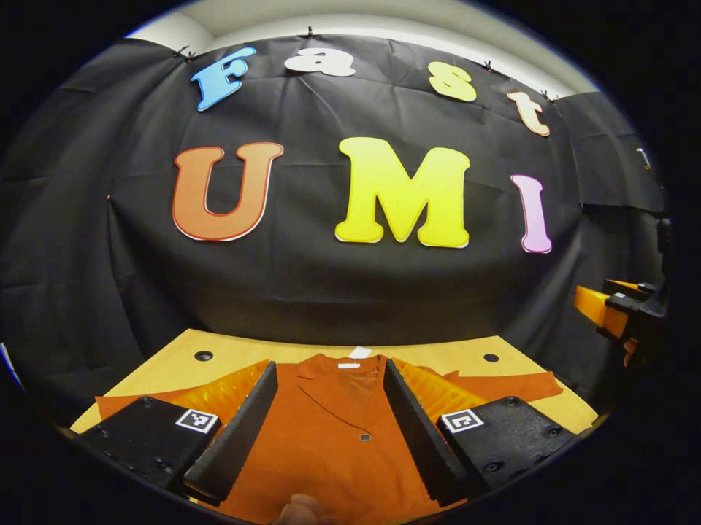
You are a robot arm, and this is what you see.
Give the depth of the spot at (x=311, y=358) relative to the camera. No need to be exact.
52 centimeters
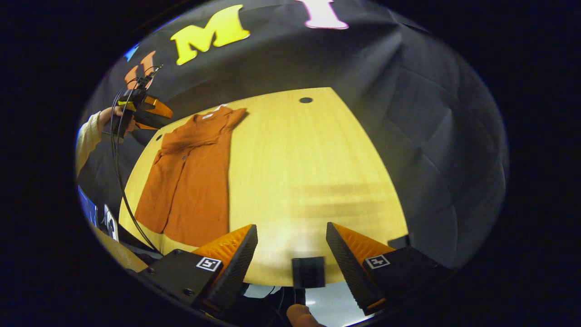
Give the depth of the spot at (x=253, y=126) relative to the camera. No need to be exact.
46 centimeters
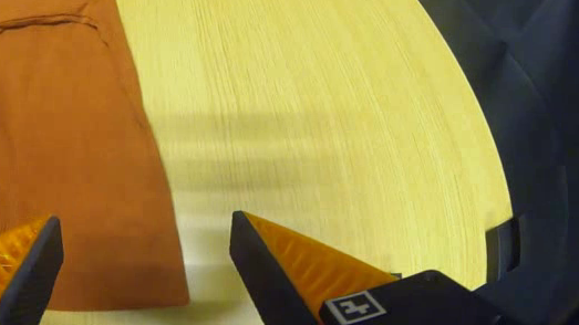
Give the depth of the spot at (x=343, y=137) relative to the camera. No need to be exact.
34 centimeters
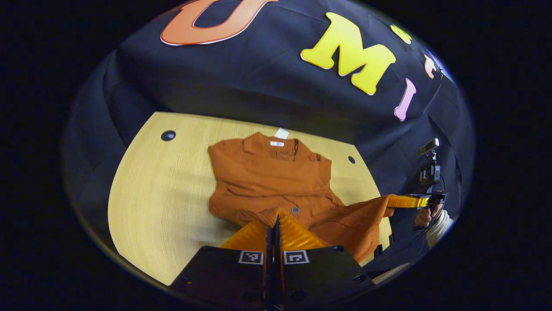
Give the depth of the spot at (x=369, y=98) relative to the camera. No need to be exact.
38 centimeters
